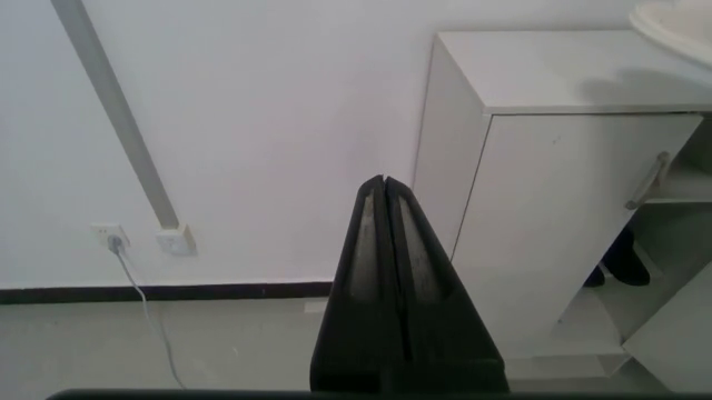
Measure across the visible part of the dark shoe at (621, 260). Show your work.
True size ≈ 6.8 cm
Edges: (606, 267), (638, 254)
Size in pixels = sqrt((638 - 606)^2 + (267 - 254)^2) = 35 px
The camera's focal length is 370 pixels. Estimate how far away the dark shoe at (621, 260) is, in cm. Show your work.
Depth = focal length * true size / size in pixels = 370 * 6.8 / 35 = 71.9 cm
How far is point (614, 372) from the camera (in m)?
0.819
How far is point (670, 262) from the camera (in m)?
0.658
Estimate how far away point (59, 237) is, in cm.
80.1
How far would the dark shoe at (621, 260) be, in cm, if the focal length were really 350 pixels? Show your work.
Depth = focal length * true size / size in pixels = 350 * 6.8 / 35 = 68.0 cm
